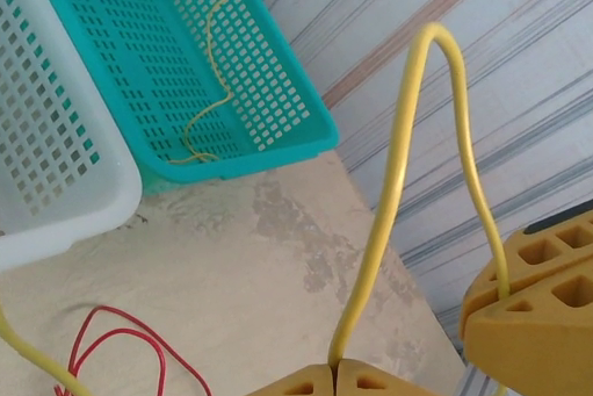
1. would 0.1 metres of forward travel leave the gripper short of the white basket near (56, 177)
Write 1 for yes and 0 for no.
1
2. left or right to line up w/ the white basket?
Left.
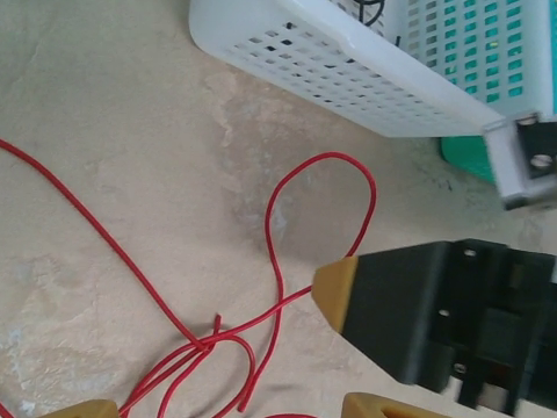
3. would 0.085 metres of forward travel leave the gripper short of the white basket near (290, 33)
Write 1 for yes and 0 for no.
1
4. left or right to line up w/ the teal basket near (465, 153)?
Right.
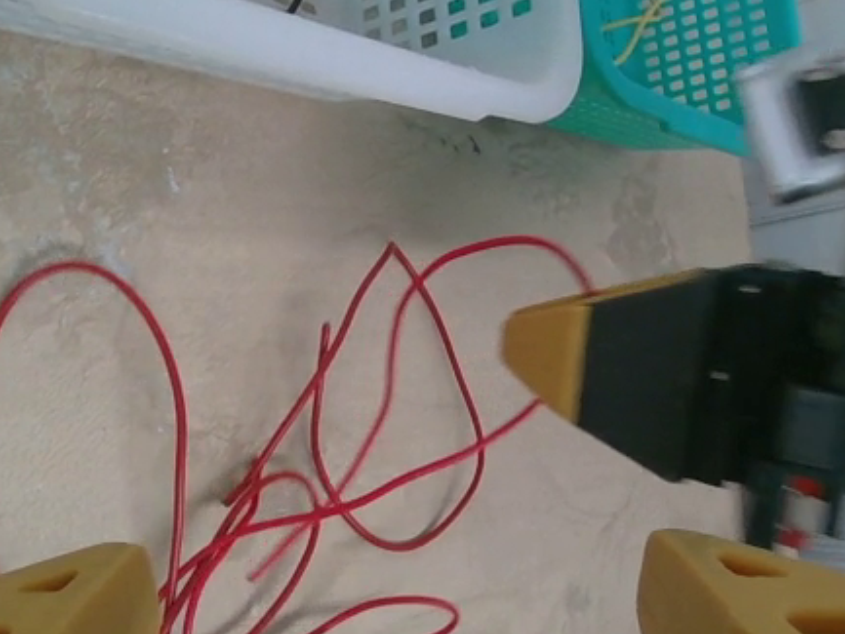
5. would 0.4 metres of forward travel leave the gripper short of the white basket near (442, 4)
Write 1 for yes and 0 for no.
0
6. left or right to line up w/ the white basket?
Right.
